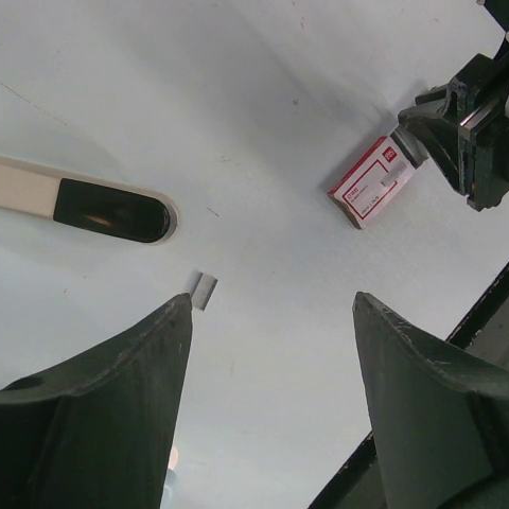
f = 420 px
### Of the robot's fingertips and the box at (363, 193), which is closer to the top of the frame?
The box at (363, 193).

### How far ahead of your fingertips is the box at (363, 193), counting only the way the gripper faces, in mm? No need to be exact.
163 mm.

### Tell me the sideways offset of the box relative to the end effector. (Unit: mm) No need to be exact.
Right: 69 mm.

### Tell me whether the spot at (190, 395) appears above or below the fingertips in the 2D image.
Below.

